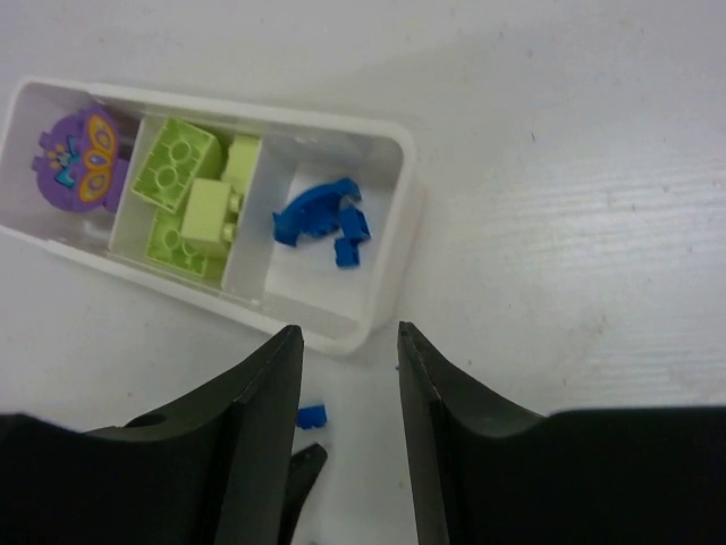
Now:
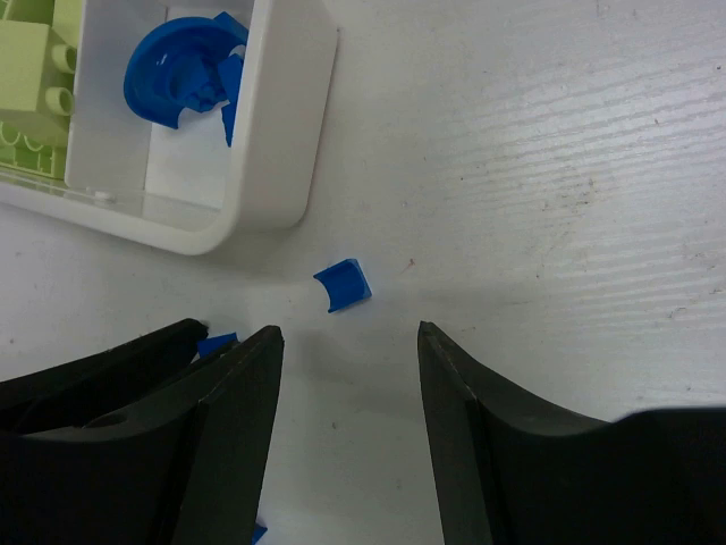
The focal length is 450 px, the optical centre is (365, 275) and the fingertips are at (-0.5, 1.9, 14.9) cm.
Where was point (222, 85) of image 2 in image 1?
[338, 224]
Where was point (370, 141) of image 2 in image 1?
[443, 271]
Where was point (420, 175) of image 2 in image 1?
[479, 299]
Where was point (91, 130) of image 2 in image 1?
[243, 250]
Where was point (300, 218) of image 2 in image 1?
[386, 322]
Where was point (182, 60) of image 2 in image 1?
[314, 207]
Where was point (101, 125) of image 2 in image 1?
[249, 247]
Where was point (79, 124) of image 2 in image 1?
[237, 246]
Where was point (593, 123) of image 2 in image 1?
[605, 276]
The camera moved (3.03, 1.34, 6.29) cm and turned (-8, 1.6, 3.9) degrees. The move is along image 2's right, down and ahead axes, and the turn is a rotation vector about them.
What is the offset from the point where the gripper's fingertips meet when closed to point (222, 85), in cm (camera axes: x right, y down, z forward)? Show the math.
Same point in image 1: (338, 224)
Lens distortion: small
With the camera's turn undone = (338, 224) rotated by (8, -1.6, -3.9) degrees = (319, 161)
Shift in x = 319 - 222 = 97 px
Pixels from centre = 319 - 365 = -46 px
Depth = (focal length * move right - pixels from centre * move ahead) / shift = (450 * 3.03 - (-46) * 6.29) / 97 = (1363.5 - (-289.34)) / 97 = 1652.84 / 97 = 17.0 cm
Right of the camera = (x - centre x) * depth / focal length = (222 - 365) * 17.0 / 450 = -5.4 cm
Down from the camera = (y - centre y) * depth / focal length = (85 - 275) * 17.0 / 450 = -7.2 cm
From the fingertips = (right, down, depth) - fingertips = (-5.4, -7.2, 17.0) - (-0.5, 1.9, 14.9) = (-4.9, -9.1, 2.1) cm
Would closing now pinch that exact spot? no
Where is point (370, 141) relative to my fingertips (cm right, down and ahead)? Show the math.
Same point in image 1: (443, 271)
Lens distortion: small
With the camera's turn undone = (443, 271) rotated by (8, -1.6, -3.9) degrees = (428, 203)
Shift in y = 203 - 141 = 62 px
Pixels from centre = 203 - 275 = -72 px
Depth = (focal length * move down - pixels from centre * move ahead) / shift = (450 * 1.34 - (-72) * 6.29) / 62 = (603 - (-452.88)) / 62 = 1055.88 / 62 = 17.0 cm
Right of the camera = (x - centre x) * depth / focal length = (370 - 365) * 17.0 / 450 = 0.2 cm
Down from the camera = (y - centre y) * depth / focal length = (141 - 275) * 17.0 / 450 = -5.1 cm
From the fingertips = (right, down, depth) - fingertips = (0.2, -5.1, 17.0) - (-0.5, 1.9, 14.9) = (0.7, -7.0, 2.1) cm
Would closing now pinch that exact spot? no
